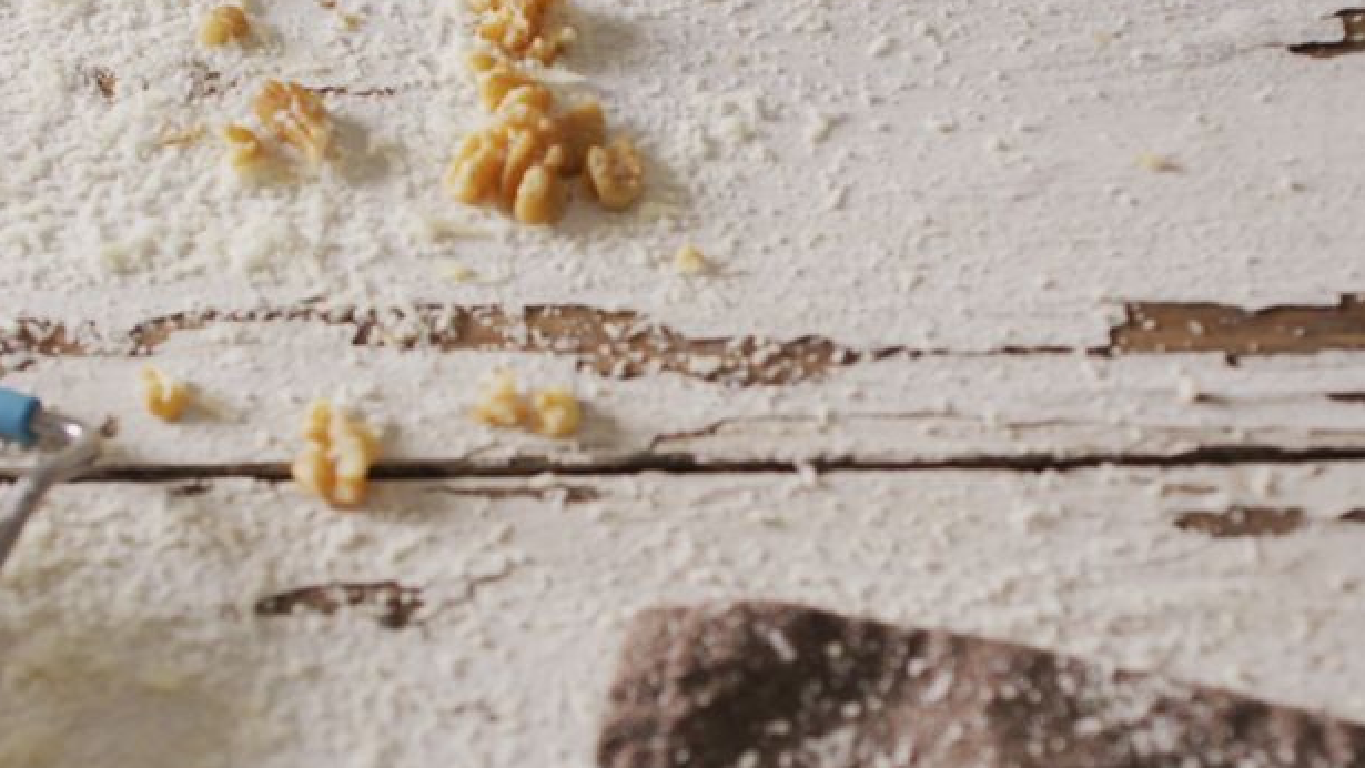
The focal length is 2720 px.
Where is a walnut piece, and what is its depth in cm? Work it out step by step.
Position in the image: (524, 149)
Edges: (489, 203), (551, 92)
Size in pixels = sqrt((551 - 489)^2 + (203 - 92)^2) = 127 px
Physical size ≈ 1.9 cm
Distance = focal length * physical size / size in pixels = 2720 * 1.9 / 127 = 40.7 cm
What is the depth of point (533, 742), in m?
0.347
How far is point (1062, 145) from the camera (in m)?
0.404
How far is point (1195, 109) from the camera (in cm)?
40.7
